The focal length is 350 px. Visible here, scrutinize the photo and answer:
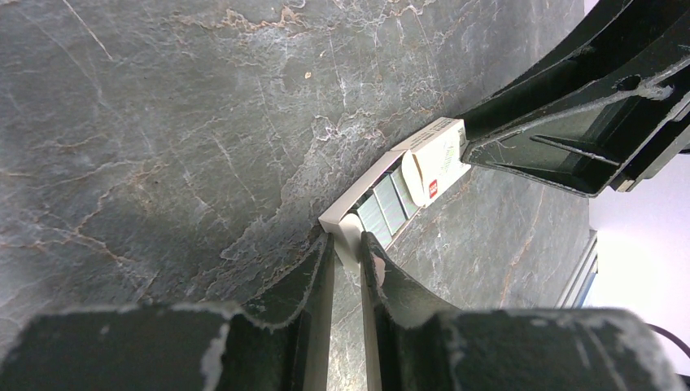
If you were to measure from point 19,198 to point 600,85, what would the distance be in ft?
0.743

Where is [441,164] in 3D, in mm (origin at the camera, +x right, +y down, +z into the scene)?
(47, -17, 184)

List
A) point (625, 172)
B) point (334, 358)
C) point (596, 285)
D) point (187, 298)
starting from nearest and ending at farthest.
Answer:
1. point (187, 298)
2. point (334, 358)
3. point (625, 172)
4. point (596, 285)

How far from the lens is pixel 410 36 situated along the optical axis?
0.187 meters

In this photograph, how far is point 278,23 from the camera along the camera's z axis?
0.130 m

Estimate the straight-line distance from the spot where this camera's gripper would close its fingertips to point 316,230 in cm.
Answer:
1.3

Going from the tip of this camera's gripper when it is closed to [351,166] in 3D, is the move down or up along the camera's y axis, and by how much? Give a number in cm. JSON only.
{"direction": "up", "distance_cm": 3.2}

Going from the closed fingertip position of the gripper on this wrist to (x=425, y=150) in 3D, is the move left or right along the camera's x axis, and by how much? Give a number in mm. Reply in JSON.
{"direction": "right", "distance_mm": 38}

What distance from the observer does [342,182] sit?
158 millimetres

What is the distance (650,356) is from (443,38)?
211mm

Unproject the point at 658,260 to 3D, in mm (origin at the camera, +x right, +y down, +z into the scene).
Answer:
(458, 95, 518)

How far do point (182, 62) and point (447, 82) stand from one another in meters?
0.157

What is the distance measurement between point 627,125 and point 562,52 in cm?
5.3

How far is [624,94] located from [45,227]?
0.225 m

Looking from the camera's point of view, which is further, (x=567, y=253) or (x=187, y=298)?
(x=567, y=253)

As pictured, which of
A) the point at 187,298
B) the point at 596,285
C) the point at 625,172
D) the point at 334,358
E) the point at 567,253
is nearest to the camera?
the point at 187,298

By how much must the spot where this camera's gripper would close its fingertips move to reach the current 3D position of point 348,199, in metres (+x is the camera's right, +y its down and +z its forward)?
(0.001, -0.017, 0.001)

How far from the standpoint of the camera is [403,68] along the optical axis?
184mm

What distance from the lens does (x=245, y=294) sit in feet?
0.417

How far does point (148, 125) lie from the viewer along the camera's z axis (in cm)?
10.2

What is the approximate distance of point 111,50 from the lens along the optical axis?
3.72 inches

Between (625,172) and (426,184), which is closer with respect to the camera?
(426,184)

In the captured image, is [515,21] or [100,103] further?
[515,21]

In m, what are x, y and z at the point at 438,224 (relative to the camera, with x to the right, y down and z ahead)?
(0.055, 0.017, 0.217)

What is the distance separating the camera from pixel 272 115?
13.1 centimetres

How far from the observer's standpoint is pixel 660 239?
50.7 centimetres

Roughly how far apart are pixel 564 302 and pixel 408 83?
1.309 feet
